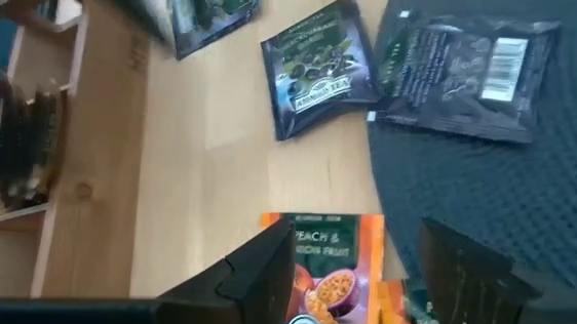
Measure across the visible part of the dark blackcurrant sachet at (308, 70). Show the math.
True size ≈ 6.3 cm
Opposite edges: (269, 87), (370, 45)
Size in pixels = √((370 − 269)² + (87 − 45)²) = 109 px
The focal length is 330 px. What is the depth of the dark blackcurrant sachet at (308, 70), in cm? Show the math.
Distance = focal length × true size / size in pixels = 330 × 6.3 / 109 = 19.1 cm
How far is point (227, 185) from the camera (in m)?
0.195
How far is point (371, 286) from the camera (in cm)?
14.6
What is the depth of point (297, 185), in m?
0.176
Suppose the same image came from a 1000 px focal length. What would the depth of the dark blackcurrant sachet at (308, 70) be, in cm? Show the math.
Distance = focal length × true size / size in pixels = 1000 × 6.3 / 109 = 57.8 cm
